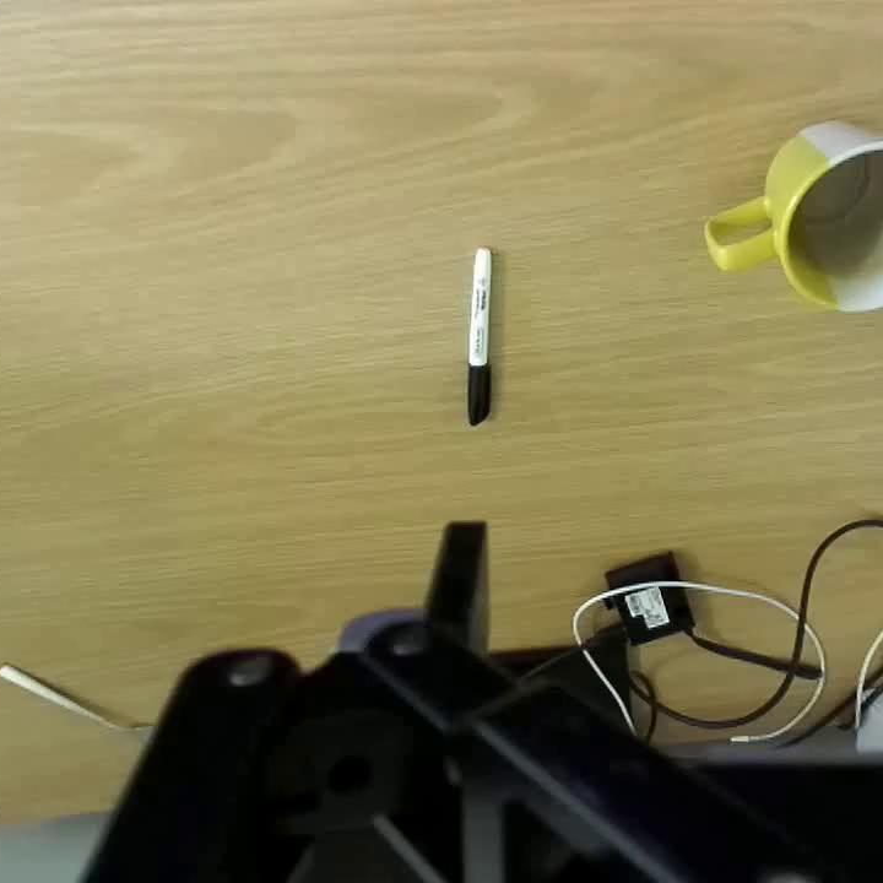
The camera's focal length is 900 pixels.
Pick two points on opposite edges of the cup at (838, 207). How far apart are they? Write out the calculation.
True size ≈ 9.4 cm
Edges: (805, 297), (866, 131)
Size in the image = √((866 - 805)² + (297 - 131)²) = 177 px
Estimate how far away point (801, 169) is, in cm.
51.2
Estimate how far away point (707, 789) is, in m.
0.082
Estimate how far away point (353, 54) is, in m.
0.532
